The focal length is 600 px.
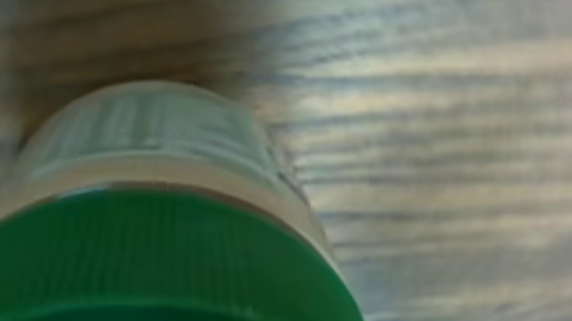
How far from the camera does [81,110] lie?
0.383 feet

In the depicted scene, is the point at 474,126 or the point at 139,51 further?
the point at 474,126

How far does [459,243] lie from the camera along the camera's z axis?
0.160 meters

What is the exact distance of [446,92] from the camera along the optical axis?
14.4 cm

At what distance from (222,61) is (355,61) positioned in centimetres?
3.1

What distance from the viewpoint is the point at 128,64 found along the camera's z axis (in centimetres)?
12.8

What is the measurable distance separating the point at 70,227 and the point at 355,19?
8.7 centimetres

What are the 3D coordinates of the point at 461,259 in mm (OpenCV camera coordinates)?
(47, 27, 163)

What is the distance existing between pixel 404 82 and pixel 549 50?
3.6cm

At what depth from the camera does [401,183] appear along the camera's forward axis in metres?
0.151

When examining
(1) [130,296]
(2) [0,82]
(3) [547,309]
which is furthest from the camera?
(3) [547,309]

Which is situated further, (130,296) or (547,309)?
(547,309)

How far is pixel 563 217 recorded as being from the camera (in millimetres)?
163

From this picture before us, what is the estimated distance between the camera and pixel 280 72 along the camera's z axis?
0.135m

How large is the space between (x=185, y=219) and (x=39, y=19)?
0.244ft

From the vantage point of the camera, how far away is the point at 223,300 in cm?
6.0

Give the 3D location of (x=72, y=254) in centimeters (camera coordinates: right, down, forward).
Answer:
(-2.3, 1.0, 6.3)

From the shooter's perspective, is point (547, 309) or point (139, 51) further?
point (547, 309)

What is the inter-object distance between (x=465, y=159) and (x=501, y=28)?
3.3 centimetres

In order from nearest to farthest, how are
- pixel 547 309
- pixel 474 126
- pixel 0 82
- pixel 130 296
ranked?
pixel 130 296 < pixel 0 82 < pixel 474 126 < pixel 547 309

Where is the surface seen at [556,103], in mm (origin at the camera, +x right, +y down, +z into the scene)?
(66, -14, 150)

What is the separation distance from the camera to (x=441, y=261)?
0.162 metres
